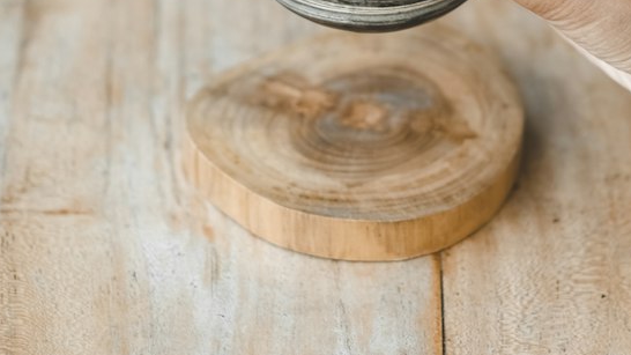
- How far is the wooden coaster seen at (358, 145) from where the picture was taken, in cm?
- 106.7 centimeters
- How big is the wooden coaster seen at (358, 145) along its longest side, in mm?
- 121 millimeters
